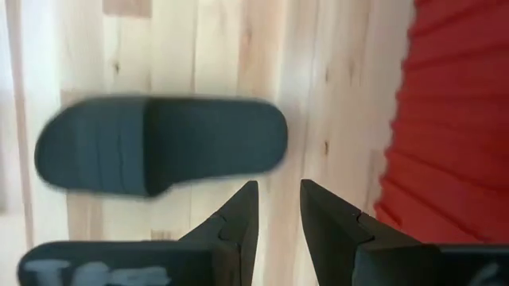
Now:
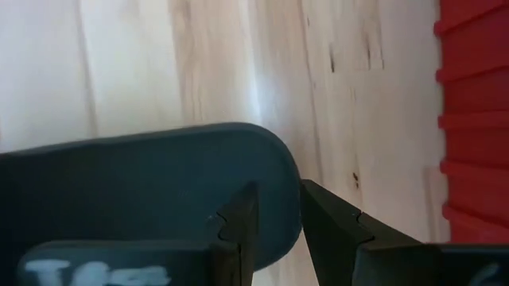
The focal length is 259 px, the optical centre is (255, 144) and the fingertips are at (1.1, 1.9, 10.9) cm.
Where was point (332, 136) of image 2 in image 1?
[318, 117]
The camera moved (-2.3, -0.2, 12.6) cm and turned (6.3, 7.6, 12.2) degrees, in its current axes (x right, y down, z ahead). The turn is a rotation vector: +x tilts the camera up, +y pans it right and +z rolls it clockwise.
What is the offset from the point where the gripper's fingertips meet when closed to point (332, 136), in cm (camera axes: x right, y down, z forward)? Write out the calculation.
Match in image 1: (318, 117)
Lens distortion: small
Corrected for the turn = (318, 117) rotated by (-6.3, -7.6, -12.2) degrees = (279, 137)
Disparity in x = 279 - 332 = -53 px
Pixels from centre = 279 - 255 = 24 px
Depth = (focal length * move right - pixels from centre * move ahead) / disparity = (259 * (-2.3) - 24 * 12.6) / (-53) = (-595.7 - 302.4) / (-53) = -898.1 / (-53) = 16.9 cm
Right of the camera = (x - centre x) * depth / focal length = (332 - 255) * 16.9 / 259 = 5.0 cm
Down from the camera = (y - centre y) * depth / focal length = (136 - 144) * 16.9 / 259 = -0.5 cm
Offset = (right, down, depth) - fingertips = (5.0, -0.5, 16.9) - (1.1, 1.9, 10.9) = (3.9, -2.4, 6.0) cm
If I closed now, would that point be between the fingertips? no
